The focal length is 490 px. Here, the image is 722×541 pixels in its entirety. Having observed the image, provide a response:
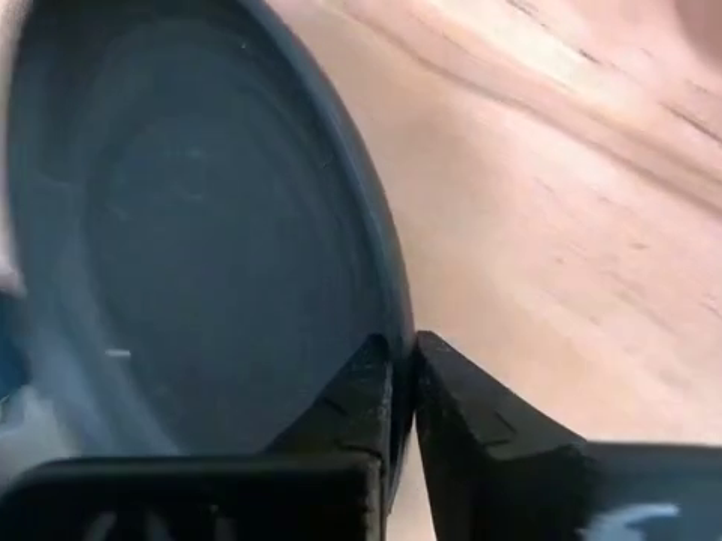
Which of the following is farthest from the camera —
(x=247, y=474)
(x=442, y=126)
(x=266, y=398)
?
(x=266, y=398)

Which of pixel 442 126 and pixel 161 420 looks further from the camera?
pixel 161 420

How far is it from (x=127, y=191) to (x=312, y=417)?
0.13m

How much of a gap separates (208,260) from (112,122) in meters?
0.06

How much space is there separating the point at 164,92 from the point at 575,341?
5.19 inches

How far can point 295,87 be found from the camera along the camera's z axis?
0.12 m

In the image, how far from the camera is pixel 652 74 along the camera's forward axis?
0.291 feet

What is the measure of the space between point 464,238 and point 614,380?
44 millimetres

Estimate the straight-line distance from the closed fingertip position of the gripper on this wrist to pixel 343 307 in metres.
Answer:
0.02

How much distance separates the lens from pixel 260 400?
14.7cm

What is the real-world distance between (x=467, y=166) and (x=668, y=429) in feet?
0.23

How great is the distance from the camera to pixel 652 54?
0.289ft

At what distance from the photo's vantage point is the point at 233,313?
149 millimetres

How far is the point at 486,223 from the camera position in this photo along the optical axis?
111 mm

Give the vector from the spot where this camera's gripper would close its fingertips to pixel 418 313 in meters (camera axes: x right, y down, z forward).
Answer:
(0.006, -0.008, 0.017)

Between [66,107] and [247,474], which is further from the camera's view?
[66,107]

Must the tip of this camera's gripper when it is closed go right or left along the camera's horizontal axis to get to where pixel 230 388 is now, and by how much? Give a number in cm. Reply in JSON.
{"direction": "left", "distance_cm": 5.0}

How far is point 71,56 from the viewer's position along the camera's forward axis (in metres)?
0.16

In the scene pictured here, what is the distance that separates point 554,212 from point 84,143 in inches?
6.12

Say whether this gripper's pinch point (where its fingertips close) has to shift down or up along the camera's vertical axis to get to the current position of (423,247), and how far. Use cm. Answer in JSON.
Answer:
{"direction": "up", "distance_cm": 2.5}

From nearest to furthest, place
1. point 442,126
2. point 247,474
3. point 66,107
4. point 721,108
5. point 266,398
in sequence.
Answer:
1. point 247,474
2. point 721,108
3. point 442,126
4. point 266,398
5. point 66,107

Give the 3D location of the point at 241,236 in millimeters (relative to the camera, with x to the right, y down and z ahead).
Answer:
(-35, -10, 141)

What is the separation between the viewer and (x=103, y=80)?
0.16 metres

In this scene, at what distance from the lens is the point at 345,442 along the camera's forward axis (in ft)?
0.20

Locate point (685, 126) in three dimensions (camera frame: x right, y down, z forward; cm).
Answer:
(5.8, -2.6, 8.8)

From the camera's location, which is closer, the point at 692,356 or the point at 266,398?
the point at 692,356

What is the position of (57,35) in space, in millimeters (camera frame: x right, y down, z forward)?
(-99, -77, 156)
